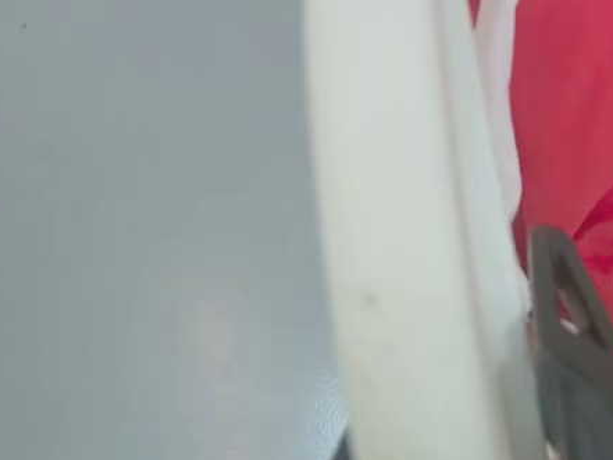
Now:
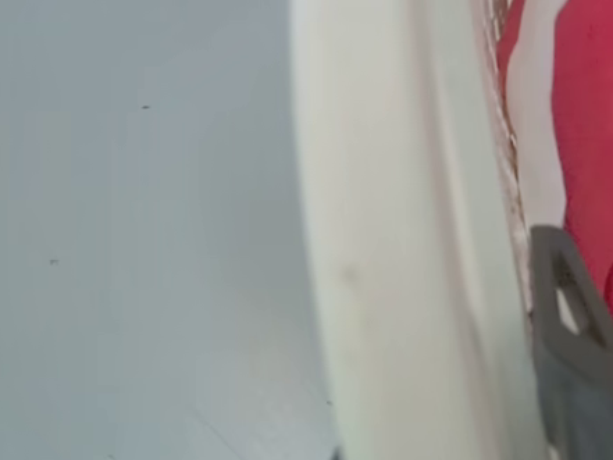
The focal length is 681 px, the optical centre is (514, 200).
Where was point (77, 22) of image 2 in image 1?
out of view
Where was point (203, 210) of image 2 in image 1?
out of view
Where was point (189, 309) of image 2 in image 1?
out of view
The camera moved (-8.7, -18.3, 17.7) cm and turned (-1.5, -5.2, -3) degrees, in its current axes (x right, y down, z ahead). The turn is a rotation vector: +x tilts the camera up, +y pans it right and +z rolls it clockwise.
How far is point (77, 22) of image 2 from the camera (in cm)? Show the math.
Same point in image 1: out of view, so can't triangulate
Estimated depth: about 20.7 cm
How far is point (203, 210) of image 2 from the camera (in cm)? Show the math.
Same point in image 1: out of view, so can't triangulate
Estimated depth: about 20.5 cm
